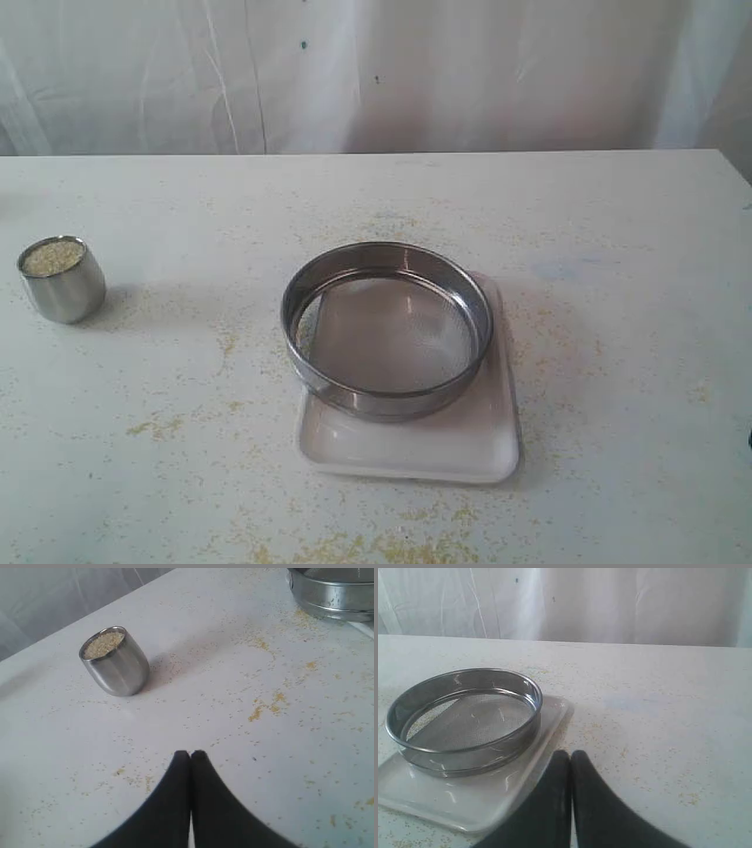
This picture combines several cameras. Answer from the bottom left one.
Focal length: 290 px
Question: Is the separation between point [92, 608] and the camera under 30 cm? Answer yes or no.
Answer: No

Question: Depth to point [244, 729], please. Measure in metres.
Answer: Depth: 0.287 m.

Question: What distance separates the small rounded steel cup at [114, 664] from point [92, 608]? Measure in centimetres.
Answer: approx 48.3 cm

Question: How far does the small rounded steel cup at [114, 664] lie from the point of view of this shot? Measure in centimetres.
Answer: Somewhere near 34.4 cm.

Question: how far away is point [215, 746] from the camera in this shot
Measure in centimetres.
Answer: The camera is 28.6 cm from point [215, 746].

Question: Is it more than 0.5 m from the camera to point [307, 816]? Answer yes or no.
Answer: No

